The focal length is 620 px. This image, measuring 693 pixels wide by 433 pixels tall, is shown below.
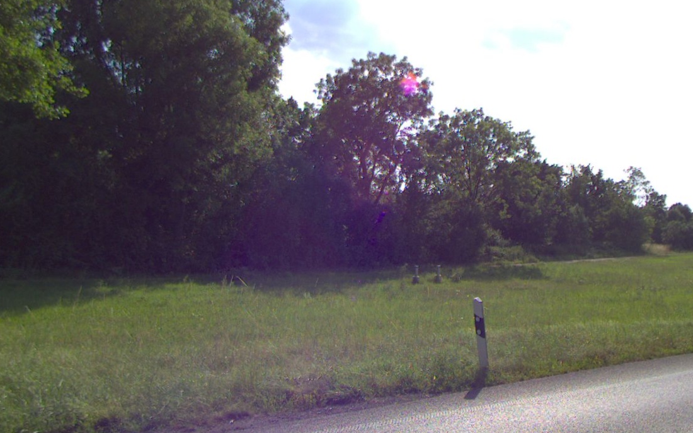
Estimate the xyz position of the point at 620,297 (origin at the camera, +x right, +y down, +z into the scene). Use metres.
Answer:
(11.01, 3.12, 24.41)

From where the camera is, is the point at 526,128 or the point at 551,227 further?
the point at 551,227

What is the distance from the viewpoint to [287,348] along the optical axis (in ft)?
31.1

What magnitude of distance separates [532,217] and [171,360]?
66.1m

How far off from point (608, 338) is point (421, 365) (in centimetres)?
462

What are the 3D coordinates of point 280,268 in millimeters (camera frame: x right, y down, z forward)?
(-3334, 2539, 31745)

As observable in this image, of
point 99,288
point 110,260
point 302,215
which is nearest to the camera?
point 99,288

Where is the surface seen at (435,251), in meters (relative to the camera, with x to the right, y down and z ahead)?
(7.29, 2.74, 50.07)

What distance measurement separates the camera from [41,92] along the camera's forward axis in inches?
368

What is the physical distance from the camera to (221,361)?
806cm

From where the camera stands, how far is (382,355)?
27.6 ft

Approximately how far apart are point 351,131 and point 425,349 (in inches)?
1367

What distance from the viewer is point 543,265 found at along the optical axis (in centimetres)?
4744

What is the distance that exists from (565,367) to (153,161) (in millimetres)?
26285

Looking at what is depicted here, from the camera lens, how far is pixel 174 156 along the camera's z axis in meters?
30.5

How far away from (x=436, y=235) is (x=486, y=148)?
8.31 metres

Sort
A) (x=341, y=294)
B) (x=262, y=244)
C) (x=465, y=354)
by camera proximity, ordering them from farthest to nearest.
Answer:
(x=262, y=244) > (x=341, y=294) > (x=465, y=354)

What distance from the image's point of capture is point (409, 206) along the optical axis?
4778 cm

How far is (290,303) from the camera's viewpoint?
1977 centimetres

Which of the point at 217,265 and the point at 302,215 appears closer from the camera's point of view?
the point at 217,265

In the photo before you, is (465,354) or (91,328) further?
(91,328)

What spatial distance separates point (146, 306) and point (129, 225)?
45.6 feet

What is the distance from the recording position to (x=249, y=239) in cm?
3650
